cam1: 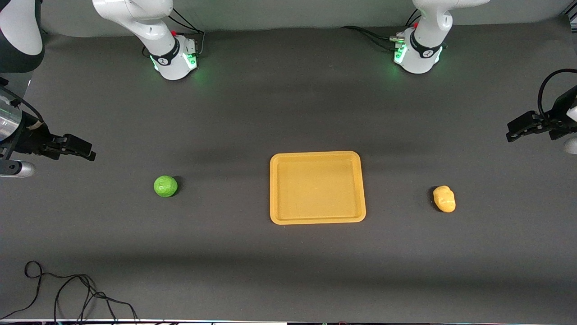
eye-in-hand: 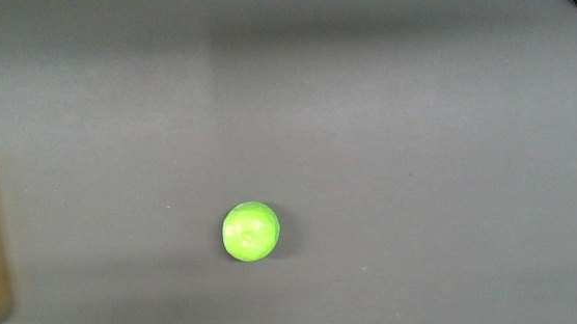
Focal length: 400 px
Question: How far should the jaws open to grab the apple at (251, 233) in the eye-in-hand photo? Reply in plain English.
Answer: Best guess: 7.5 centimetres.

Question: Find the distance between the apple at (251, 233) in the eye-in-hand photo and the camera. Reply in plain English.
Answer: About 49.9 centimetres.

